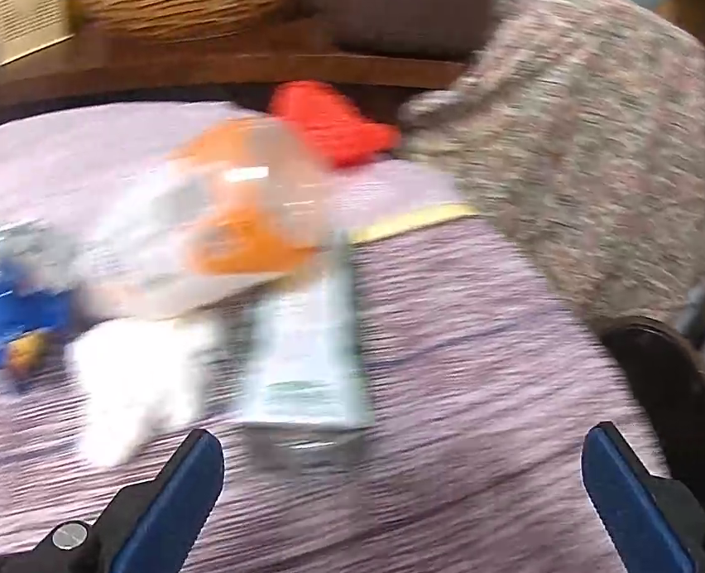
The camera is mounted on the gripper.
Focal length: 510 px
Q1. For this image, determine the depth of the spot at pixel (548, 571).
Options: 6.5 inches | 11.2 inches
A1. 6.5 inches

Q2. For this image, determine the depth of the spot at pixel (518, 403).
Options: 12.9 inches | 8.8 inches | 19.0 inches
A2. 8.8 inches

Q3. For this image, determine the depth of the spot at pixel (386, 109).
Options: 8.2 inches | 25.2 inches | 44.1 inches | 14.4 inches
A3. 25.2 inches

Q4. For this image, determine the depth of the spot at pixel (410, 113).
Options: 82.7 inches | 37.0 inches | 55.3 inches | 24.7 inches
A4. 24.7 inches

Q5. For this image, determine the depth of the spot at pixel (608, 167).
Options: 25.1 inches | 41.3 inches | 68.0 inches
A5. 25.1 inches

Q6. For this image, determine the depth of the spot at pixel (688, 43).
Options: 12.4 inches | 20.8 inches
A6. 20.8 inches

